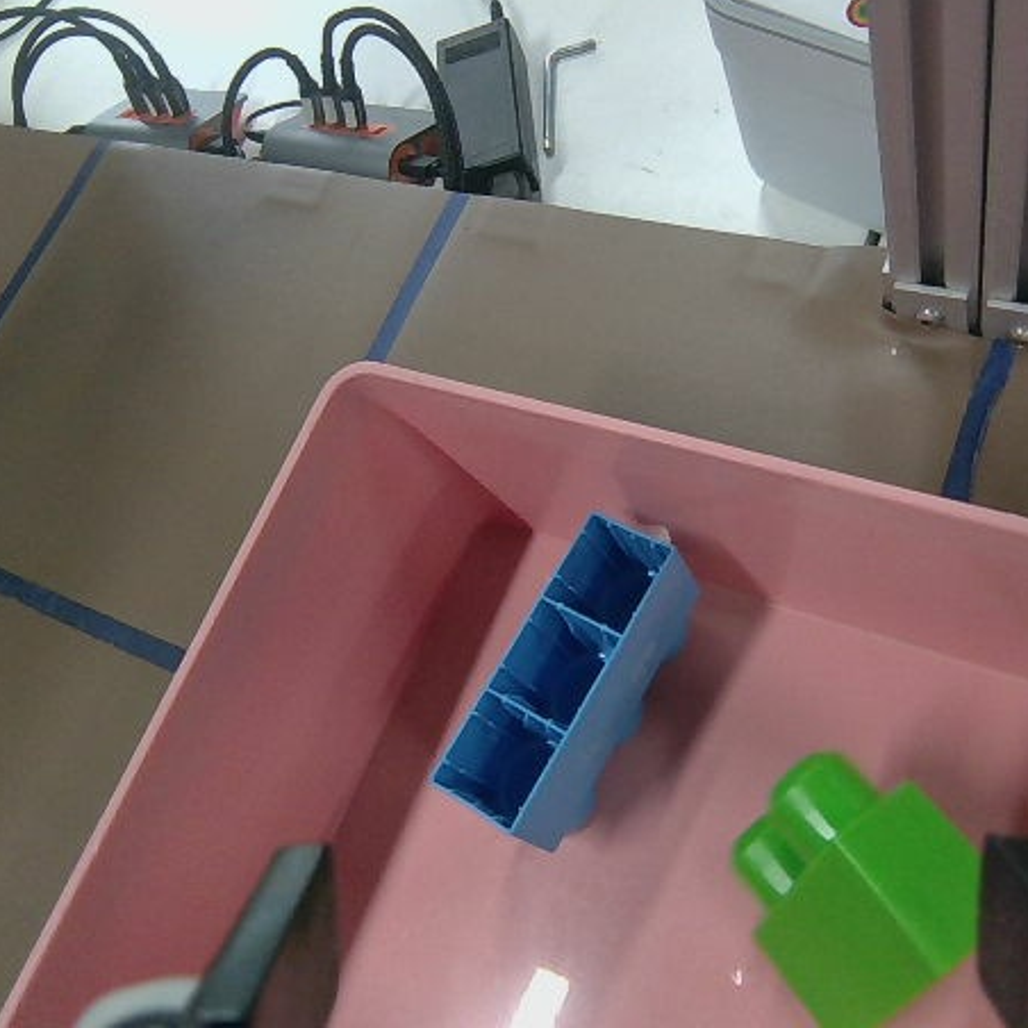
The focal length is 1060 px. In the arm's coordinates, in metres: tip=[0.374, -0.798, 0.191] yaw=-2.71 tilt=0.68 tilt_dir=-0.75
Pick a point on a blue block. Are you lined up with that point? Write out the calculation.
Blue block: pixel (560, 703)
Where the gripper would land if lowered straight down: (791, 953)
Gap right in the picture ≈ -0.064 m
Gap up in the picture ≈ 0.074 m
Picture right, in the arm's axes = (cos(yaw), sin(yaw)) = (cos(-2.71), sin(-2.71)) = (-0.908, -0.418)
Picture up, in the arm's axes = (-sin(yaw), cos(yaw)) = (0.418, -0.908)
Move = gap right × picture right + gap up × picture up = -0.064 × (-0.908, -0.418) + 0.074 × (0.418, -0.908) = (0.089, -0.040) m
Target = tip + move = (0.374, -0.798) + (0.089, -0.040) = (0.463, -0.838) m
Length of the move = √(0.089² + (-0.040)²) = 0.098 m
Lined up (within 0.02 m)? 0.098 ≥ 0.02, so no
